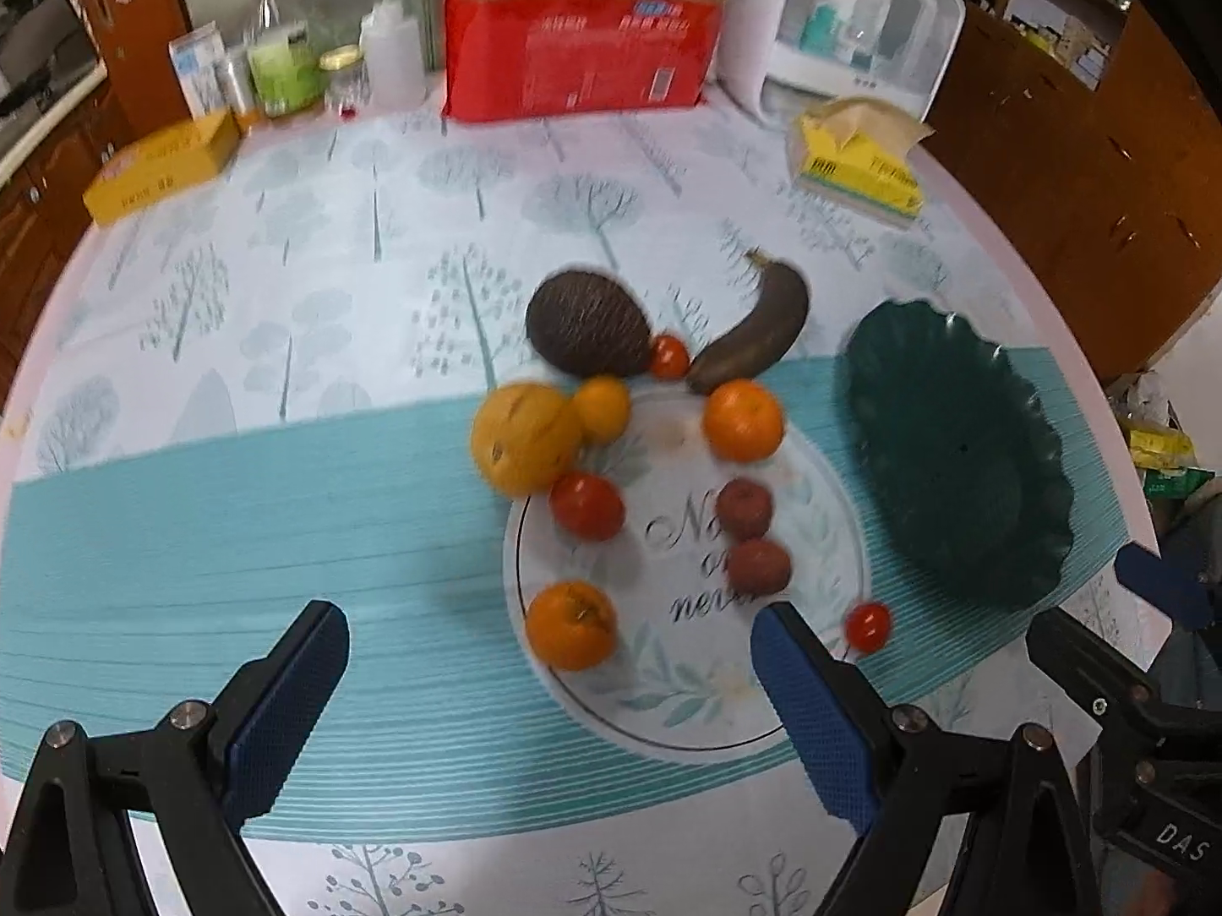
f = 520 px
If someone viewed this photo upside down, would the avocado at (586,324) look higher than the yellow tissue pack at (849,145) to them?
Yes.
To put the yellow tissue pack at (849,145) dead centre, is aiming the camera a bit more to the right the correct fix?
Yes.
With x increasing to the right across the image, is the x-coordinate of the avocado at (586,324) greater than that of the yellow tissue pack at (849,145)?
No.
